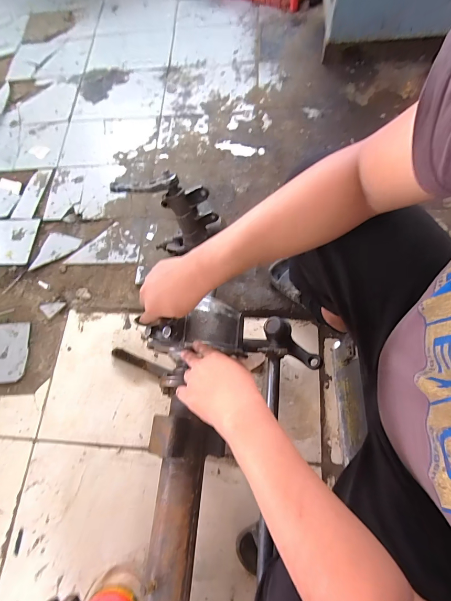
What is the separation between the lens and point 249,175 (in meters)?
1.113

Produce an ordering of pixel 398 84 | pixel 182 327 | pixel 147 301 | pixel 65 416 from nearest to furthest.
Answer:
pixel 147 301 → pixel 182 327 → pixel 65 416 → pixel 398 84

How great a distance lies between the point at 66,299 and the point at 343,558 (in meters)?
0.972

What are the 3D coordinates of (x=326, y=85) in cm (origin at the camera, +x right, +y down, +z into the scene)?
(38.3, -80.6, 121.2)

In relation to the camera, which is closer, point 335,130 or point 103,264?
point 103,264

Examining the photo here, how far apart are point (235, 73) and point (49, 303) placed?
3.728 feet

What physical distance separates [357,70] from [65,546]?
176.3 centimetres

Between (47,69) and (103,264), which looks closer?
(103,264)

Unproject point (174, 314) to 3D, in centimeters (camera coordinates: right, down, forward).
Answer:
(-7.6, 2.4, 44.8)

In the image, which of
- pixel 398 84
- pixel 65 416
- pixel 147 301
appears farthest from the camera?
pixel 398 84

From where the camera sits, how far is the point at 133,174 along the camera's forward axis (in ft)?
3.761

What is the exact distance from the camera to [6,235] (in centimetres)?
103.9

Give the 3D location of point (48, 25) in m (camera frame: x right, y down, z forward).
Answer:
(-0.807, -1.242, 1.472)

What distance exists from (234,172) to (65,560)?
123.3 centimetres

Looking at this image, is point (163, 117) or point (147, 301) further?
point (163, 117)

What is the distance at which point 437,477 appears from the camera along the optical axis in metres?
0.237

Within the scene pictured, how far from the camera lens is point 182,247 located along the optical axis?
2.987 feet

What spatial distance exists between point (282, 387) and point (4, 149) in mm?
1323

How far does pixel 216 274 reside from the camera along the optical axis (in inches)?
16.58

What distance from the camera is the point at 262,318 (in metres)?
0.908

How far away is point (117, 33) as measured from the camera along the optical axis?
135.4 cm

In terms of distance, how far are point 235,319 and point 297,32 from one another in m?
1.360

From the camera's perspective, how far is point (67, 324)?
928 millimetres
